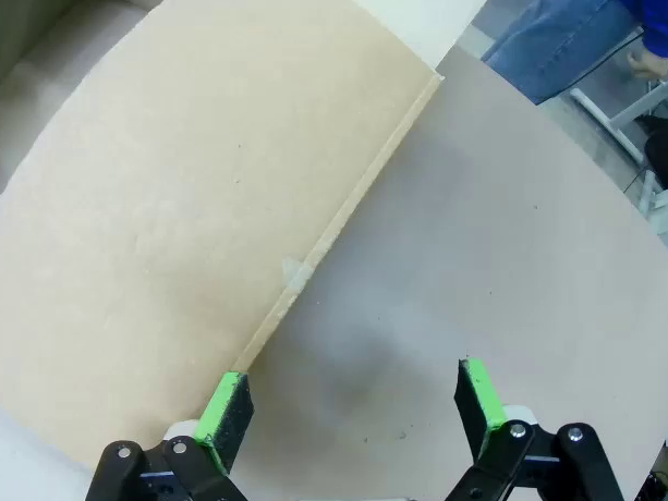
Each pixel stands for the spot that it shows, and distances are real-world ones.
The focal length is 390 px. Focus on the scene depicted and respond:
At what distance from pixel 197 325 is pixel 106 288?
0.037 m

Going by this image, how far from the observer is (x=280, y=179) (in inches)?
5.96

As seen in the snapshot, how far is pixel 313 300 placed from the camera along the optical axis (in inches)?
10.30

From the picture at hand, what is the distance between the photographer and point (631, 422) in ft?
0.909

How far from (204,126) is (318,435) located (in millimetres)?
205

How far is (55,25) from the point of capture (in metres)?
0.270

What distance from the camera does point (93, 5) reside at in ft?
0.909

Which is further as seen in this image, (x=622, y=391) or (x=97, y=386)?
(x=622, y=391)

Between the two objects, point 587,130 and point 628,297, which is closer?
point 628,297

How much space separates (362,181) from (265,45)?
72mm

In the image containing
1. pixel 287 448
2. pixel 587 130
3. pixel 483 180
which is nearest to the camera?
pixel 287 448

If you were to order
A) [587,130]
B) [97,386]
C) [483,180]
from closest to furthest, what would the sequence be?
1. [97,386]
2. [483,180]
3. [587,130]

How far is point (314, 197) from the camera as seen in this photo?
0.157 metres

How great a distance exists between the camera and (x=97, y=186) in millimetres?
126

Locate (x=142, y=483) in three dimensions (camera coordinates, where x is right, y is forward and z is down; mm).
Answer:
(-49, 80, 59)

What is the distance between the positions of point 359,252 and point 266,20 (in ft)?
0.544

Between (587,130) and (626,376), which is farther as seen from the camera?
(587,130)

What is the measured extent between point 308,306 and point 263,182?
129mm

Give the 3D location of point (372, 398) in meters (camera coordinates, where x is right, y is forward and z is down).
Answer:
(0.026, 0.255, 0.100)

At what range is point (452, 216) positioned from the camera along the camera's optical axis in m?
0.286

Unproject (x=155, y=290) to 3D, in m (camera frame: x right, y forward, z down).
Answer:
(-0.065, 0.134, 0.014)

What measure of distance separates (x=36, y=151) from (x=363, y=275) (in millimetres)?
210

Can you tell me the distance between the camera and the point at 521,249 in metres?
0.289
